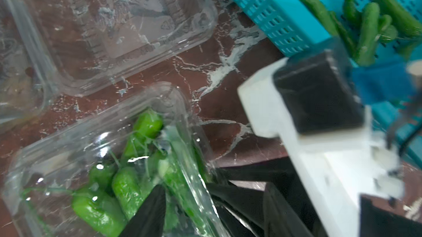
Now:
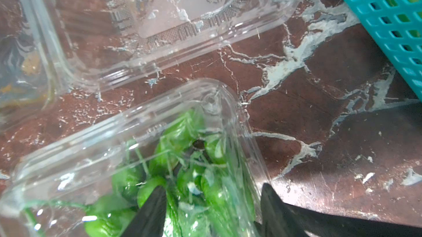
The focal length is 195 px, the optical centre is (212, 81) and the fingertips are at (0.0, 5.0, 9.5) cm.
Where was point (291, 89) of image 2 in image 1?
[228, 86]
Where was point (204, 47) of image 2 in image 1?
[158, 59]
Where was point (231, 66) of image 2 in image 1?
[183, 73]
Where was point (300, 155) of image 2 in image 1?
[240, 133]
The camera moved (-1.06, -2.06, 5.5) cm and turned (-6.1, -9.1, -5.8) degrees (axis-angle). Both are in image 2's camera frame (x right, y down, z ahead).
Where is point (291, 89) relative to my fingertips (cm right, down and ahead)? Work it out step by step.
Match in image 1: (228, 86)
Lens distortion: small
Corrected for the turn = (228, 86) rotated by (6.1, 9.1, 5.8) degrees = (260, 68)
Parallax in x = 260 - 291 = -31 px
Pixels from centre = 260 - 212 = 48 px
Depth = (focal length · move right - pixels from centre · move ahead) / parallax = (195 · (-1.06) - 48 · 5.5) / (-31) = (-206.7 - 264) / (-31) = -470.7 / (-31) = 15.2 cm
Right of the camera = (x - centre x) · depth / focal length = (291 - 212) · 15.2 / 195 = 6.2 cm
Down from the camera = (y - centre y) · depth / focal length = (89 - 81) · 15.2 / 195 = 0.6 cm
Offset = (right, down, depth) - fingertips = (6.2, 0.6, 15.2) - (0.0, 5.0, 9.5) = (6.2, -4.4, 5.7) cm
Between the fingers? no
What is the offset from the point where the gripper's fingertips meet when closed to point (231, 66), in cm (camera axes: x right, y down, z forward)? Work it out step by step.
Match in image 1: (183, 73)
Lens distortion: small
Corrected for the turn = (183, 73) rotated by (6.1, 9.1, 5.8) degrees = (216, 51)
Parallax in x = 216 - 231 = -15 px
Pixels from centre = 216 - 212 = 4 px
Depth = (focal length · move right - pixels from centre · move ahead) / parallax = (195 · (-1.06) - 4 · 5.5) / (-15) = (-206.7 - 22) / (-15) = -228.7 / (-15) = 15.2 cm
Right of the camera = (x - centre x) · depth / focal length = (231 - 212) · 15.2 / 195 = 1.5 cm
Down from the camera = (y - centre y) · depth / focal length = (66 - 81) · 15.2 / 195 = -1.2 cm
Offset = (right, down, depth) - fingertips = (1.5, -1.2, 15.2) - (0.0, 5.0, 9.5) = (1.5, -6.2, 5.7) cm
Between the fingers? no
